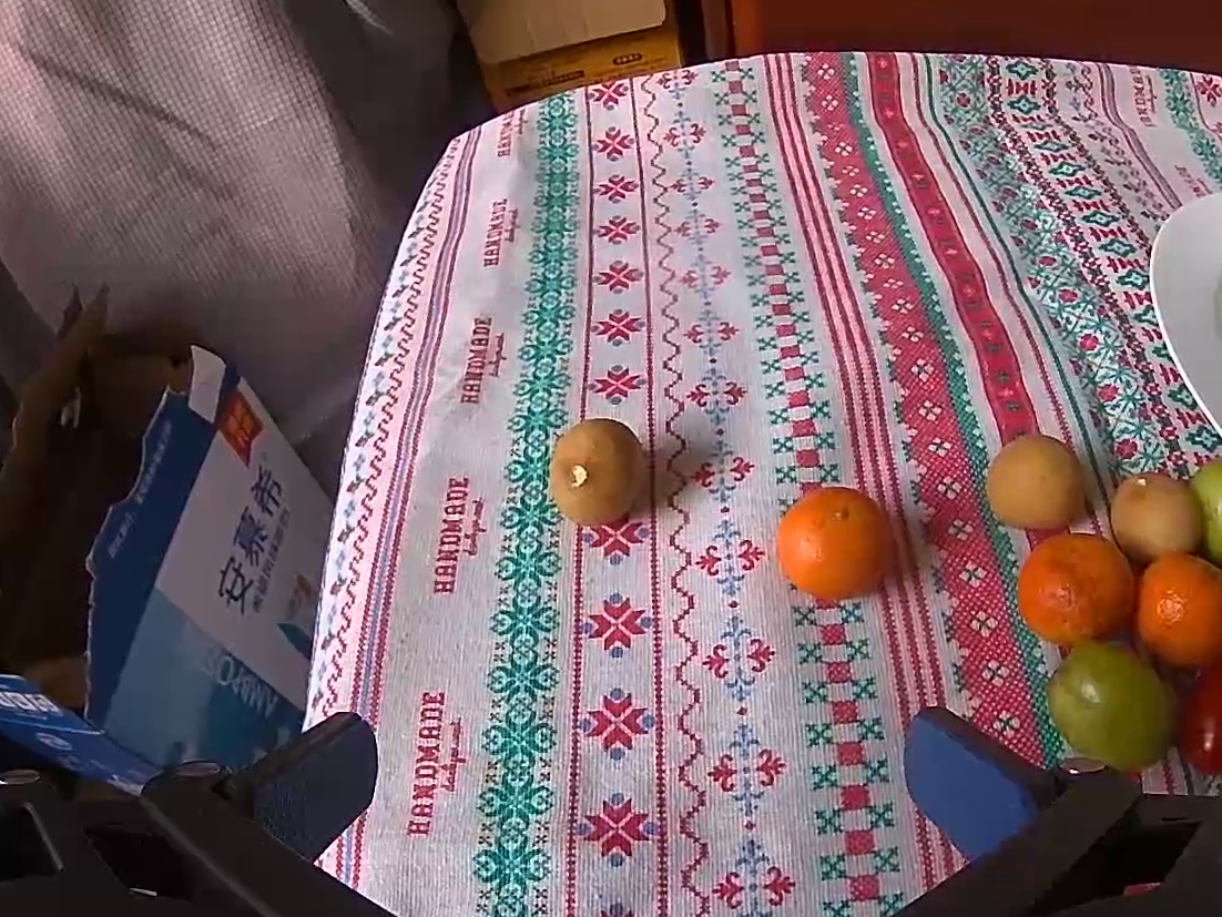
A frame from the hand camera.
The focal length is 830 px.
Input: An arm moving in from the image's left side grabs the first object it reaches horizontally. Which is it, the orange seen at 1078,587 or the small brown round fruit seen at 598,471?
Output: the small brown round fruit
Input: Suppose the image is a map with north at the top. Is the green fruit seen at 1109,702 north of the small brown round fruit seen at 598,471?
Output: no
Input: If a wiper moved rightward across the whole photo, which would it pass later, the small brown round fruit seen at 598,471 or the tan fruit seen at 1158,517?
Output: the tan fruit
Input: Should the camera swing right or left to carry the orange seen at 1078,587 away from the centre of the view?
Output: left
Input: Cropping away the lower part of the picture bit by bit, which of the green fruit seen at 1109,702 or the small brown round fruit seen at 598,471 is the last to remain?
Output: the small brown round fruit
